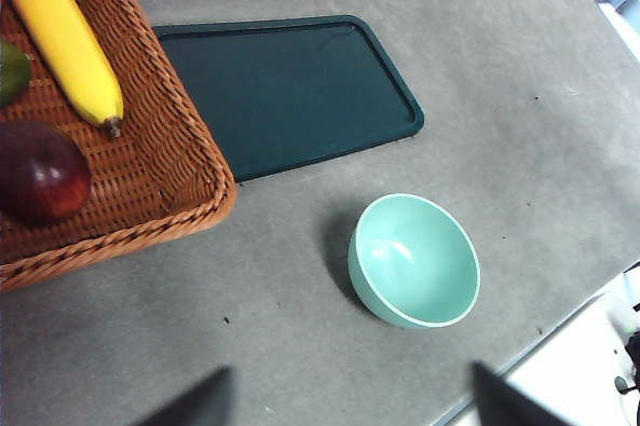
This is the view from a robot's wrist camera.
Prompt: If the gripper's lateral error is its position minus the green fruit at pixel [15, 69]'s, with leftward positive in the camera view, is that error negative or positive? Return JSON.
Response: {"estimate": "negative"}

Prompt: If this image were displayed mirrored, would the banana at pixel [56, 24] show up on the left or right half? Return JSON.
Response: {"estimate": "right"}

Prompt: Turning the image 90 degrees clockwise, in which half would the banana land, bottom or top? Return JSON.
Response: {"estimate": "top"}

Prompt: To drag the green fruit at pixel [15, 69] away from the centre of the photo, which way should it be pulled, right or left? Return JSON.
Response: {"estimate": "left"}

